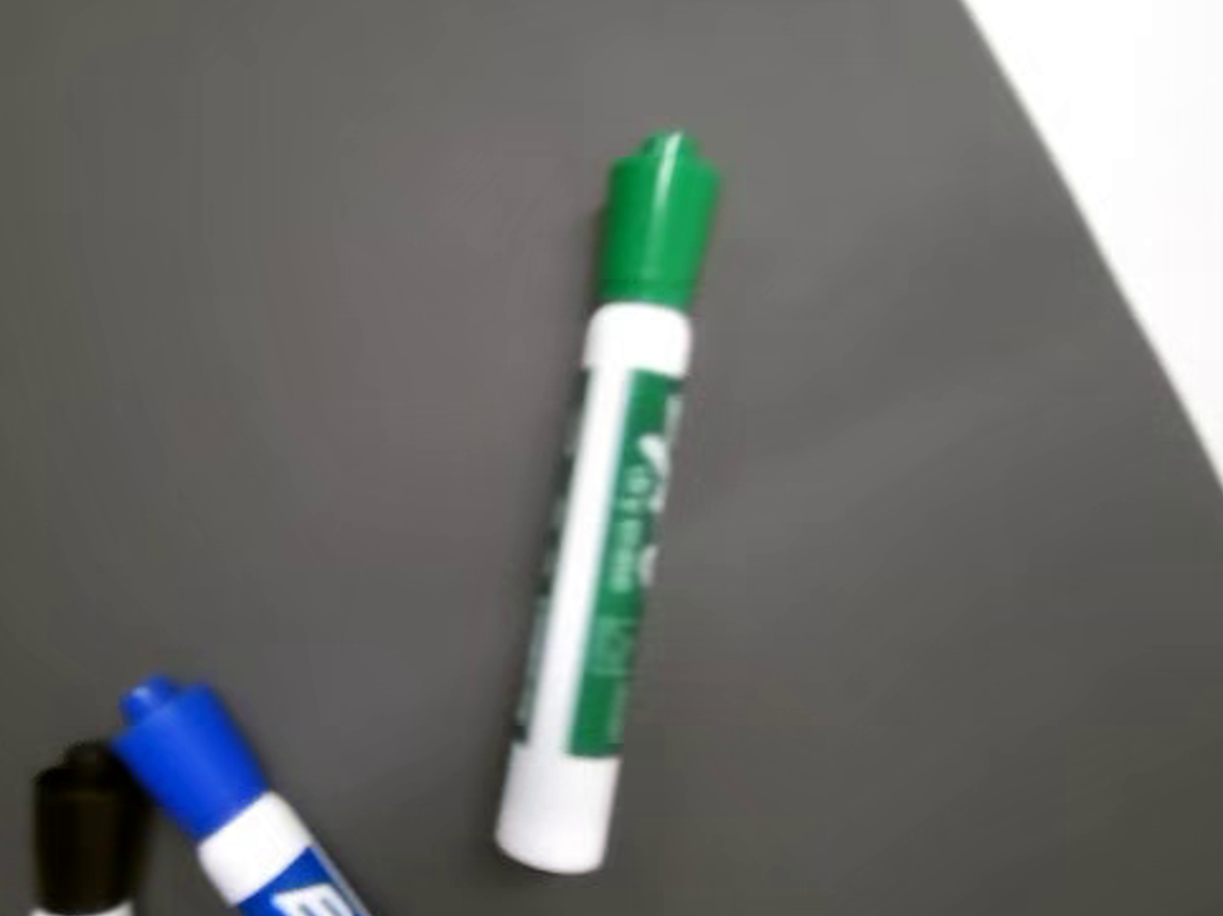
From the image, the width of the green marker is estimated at 0.7 inches.
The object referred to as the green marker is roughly 5.2 inches long.
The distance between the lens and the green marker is 6.1 inches.
